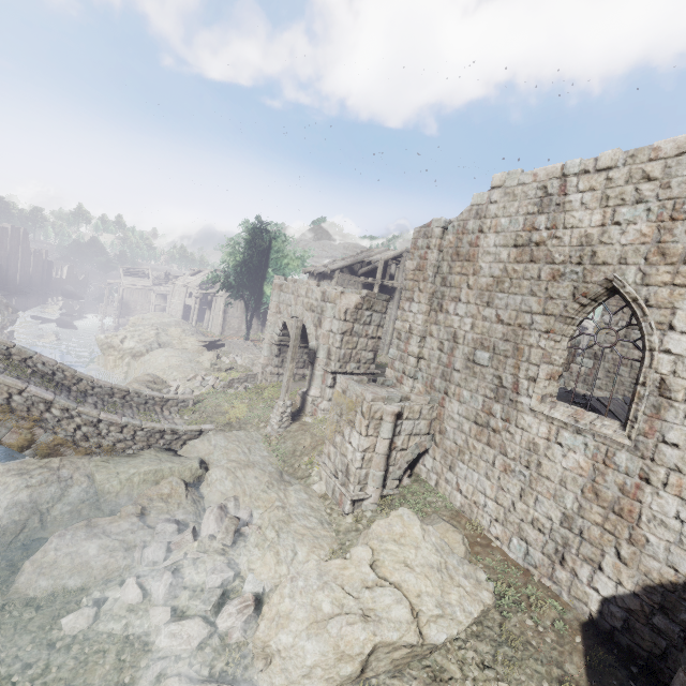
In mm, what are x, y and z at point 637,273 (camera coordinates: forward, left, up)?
(6957, -5968, 1402)

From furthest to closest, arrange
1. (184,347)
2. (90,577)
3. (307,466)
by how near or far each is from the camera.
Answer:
1. (184,347)
2. (307,466)
3. (90,577)

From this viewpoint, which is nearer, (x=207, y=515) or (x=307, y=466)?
(x=207, y=515)

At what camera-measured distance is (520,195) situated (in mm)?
9273

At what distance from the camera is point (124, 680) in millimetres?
6242

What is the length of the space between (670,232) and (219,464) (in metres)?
13.6

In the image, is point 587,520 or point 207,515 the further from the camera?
point 207,515

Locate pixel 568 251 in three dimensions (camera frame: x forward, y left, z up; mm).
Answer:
(8109, -5334, 2167)

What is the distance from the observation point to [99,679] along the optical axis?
6.25m

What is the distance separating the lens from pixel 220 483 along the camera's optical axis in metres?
11.3

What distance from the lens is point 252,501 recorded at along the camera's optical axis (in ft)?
35.5

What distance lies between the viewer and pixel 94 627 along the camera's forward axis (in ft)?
23.5

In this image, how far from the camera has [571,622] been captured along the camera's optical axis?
7.03 meters

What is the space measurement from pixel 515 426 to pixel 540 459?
0.95 meters

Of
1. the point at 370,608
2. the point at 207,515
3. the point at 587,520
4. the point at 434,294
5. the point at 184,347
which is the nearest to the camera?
the point at 370,608

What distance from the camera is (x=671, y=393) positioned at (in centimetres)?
638

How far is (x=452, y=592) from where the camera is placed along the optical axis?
6.28 meters

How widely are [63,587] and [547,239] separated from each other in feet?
46.6

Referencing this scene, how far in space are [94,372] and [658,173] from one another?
97.6ft

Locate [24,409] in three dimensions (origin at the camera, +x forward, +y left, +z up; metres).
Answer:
(10.72, 9.97, -2.09)

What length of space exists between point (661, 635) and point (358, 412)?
730cm

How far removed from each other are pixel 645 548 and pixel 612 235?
625 centimetres

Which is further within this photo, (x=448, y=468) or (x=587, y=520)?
(x=448, y=468)
